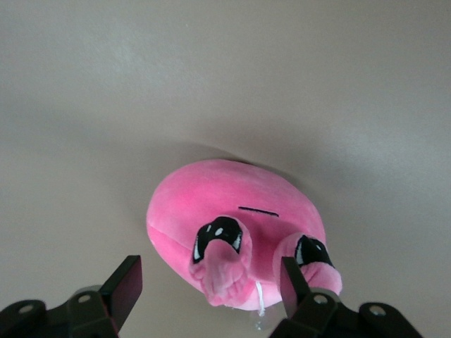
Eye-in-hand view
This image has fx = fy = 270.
how much to nudge the hand left or right for the toy
right 0.9 cm
How far ahead along the tool axis is the toy from the TCP?
around 4.1 cm
